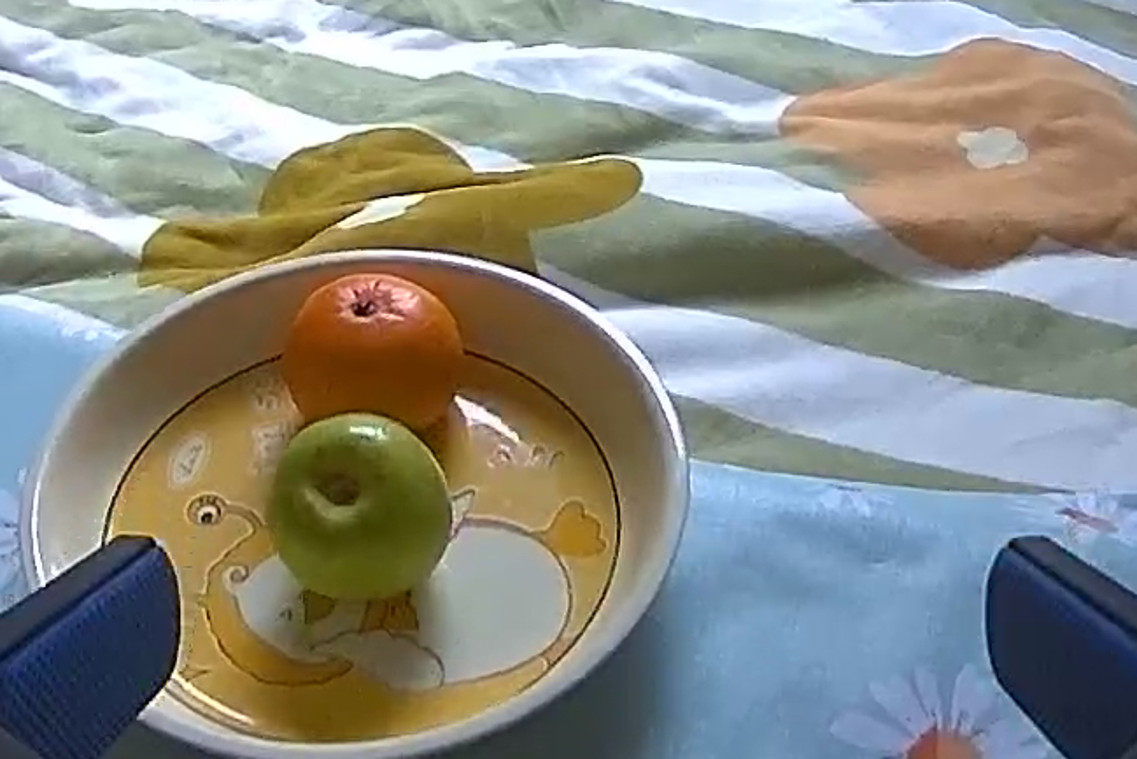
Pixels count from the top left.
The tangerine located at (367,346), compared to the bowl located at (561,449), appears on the left side in the image.
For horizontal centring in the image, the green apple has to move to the right.
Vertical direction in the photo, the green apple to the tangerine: up.
